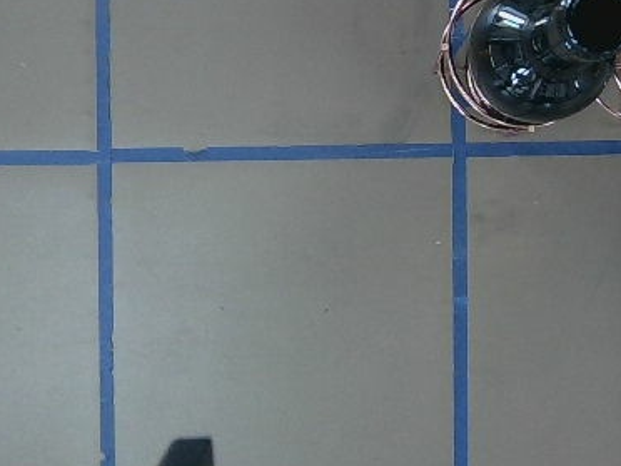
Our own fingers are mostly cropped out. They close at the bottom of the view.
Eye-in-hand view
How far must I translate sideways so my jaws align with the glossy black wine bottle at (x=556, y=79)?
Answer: 64 millimeters to the right
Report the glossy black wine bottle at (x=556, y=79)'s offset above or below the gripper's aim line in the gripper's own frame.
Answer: 79 millimeters up
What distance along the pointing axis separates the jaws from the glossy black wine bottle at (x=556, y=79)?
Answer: 199 millimeters
